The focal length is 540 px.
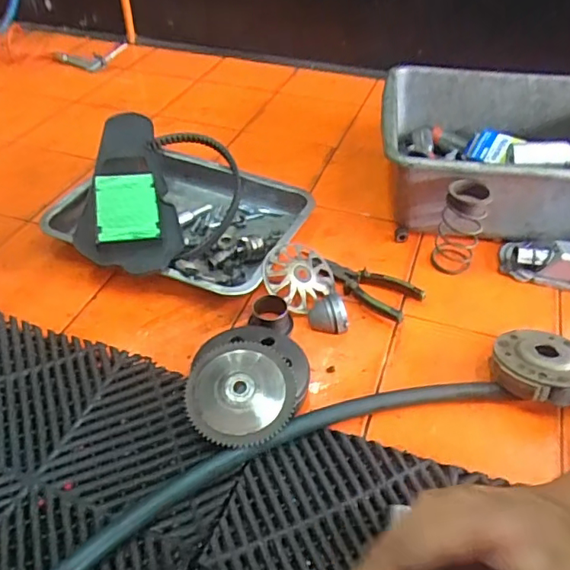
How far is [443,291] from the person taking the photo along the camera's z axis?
73.8 centimetres

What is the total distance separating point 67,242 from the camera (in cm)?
76.9

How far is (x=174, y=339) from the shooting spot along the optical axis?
67.4cm

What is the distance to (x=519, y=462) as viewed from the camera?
0.571 meters

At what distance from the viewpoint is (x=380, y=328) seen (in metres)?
0.689

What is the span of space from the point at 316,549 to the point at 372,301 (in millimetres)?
318

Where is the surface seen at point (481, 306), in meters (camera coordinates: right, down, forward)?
(0.269, 0.030, 0.732)

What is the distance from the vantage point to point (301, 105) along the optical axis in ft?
3.606

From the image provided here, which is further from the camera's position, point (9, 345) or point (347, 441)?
point (9, 345)

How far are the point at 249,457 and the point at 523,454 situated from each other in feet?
0.964

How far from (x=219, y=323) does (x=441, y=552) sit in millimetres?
502

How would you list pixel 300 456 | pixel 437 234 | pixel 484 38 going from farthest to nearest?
1. pixel 484 38
2. pixel 437 234
3. pixel 300 456

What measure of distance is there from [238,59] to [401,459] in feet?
3.392

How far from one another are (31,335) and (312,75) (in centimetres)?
87.6

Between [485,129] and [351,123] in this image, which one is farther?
[351,123]

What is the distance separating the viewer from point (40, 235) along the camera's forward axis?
80.3cm

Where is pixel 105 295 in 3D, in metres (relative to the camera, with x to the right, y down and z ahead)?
(-0.240, 0.014, 0.719)

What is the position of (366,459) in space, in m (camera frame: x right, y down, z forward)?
(0.085, 0.182, 0.561)

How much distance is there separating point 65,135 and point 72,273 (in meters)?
0.364

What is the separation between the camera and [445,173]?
71.0cm

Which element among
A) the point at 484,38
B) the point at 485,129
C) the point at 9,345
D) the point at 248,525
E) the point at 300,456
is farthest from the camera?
the point at 484,38

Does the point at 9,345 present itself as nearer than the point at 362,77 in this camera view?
Yes

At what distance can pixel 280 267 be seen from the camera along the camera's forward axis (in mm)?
719
